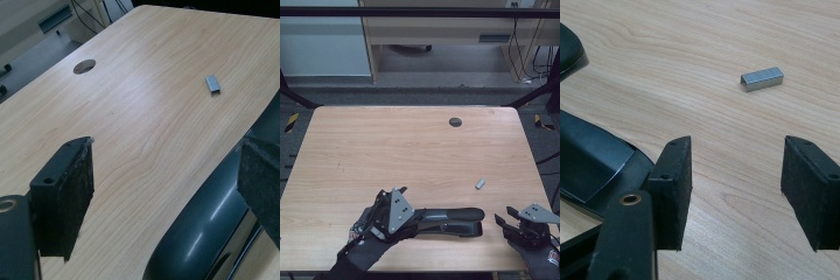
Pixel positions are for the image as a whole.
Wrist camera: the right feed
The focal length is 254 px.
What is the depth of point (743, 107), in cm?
20.5
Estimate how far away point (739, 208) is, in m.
0.154
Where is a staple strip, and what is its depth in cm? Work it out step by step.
Location: (762, 79)
Edges: (742, 84), (783, 74)
Apparent span = √((783 - 742)² + (84 - 74)²) = 42 px
True span ≈ 3.6 cm
Depth = focal length × true span / apparent span = 254 × 3.6 / 42 = 21.8 cm
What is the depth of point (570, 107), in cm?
20.5
